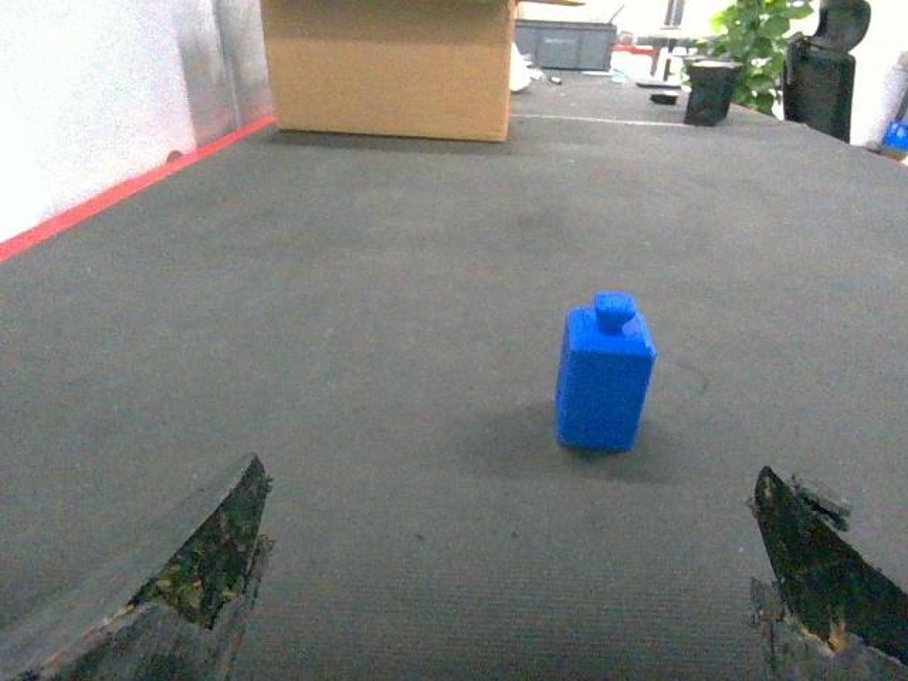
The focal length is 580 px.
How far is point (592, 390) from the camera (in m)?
0.324
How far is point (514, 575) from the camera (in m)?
0.275
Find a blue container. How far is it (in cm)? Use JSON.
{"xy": [606, 351], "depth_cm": 31.0}
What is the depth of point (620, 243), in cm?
65.8
